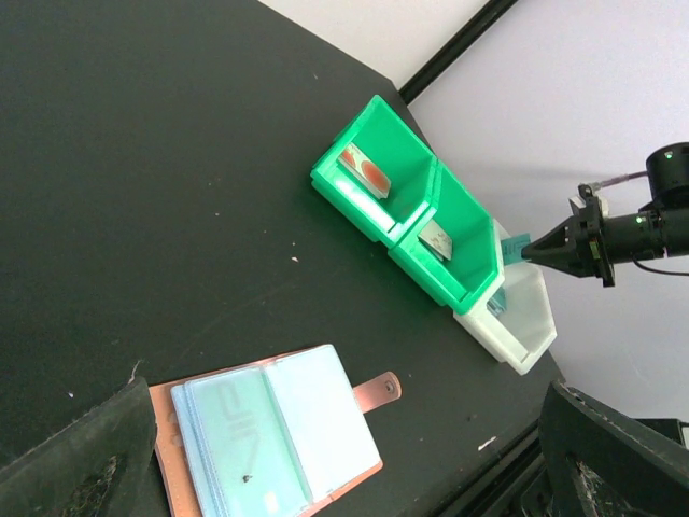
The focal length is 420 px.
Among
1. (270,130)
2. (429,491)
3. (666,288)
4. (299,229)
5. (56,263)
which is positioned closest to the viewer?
(56,263)

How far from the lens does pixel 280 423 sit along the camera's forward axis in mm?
271

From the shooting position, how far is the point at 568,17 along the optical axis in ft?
2.501

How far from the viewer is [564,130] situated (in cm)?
76.1

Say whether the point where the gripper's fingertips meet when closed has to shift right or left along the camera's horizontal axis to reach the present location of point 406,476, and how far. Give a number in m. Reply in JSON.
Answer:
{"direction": "right", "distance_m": 0.048}

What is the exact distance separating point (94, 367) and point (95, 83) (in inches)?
9.22

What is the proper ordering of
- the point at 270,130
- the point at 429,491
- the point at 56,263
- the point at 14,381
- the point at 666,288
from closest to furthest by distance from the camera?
1. the point at 14,381
2. the point at 56,263
3. the point at 429,491
4. the point at 270,130
5. the point at 666,288

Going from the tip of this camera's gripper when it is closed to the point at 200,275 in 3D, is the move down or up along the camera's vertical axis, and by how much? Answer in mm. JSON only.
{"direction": "up", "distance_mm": 23}

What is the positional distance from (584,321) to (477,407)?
1.257ft

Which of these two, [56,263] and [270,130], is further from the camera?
[270,130]

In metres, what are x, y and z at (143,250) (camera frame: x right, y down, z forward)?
(-0.136, -0.007, 0.284)

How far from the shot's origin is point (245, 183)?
394mm

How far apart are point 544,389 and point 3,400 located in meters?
0.626

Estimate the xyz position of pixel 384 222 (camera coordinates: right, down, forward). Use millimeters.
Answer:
(42, -42, 458)

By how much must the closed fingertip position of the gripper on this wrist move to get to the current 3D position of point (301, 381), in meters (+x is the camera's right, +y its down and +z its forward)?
(-0.032, 0.052, 0.204)

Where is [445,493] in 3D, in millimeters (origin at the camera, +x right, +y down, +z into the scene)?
(85, 200, 361)

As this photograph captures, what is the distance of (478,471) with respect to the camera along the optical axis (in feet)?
1.341

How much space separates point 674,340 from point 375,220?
0.544 m

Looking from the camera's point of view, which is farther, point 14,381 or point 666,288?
point 666,288

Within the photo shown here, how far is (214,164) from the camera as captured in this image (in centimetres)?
37.8

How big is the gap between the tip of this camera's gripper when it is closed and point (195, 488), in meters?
0.169

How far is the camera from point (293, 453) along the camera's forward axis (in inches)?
10.48

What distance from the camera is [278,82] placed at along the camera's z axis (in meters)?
0.548

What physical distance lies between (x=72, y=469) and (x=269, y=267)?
0.957 feet

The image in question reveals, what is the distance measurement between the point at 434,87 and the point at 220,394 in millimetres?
874

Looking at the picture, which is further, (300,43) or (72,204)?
(300,43)

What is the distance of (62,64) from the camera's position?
320 mm
